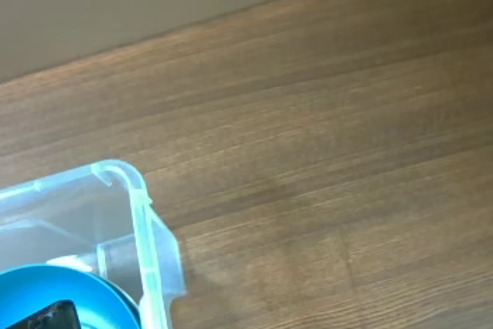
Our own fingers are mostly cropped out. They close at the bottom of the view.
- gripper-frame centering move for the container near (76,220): left: 19.3 centimeters, then down: 12.9 centimeters
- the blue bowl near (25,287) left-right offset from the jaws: left: 23.4 centimeters
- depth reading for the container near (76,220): 37.0 centimeters
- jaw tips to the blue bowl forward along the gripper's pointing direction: 21.9 centimeters
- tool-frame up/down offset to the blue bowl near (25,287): down: 17.9 centimeters
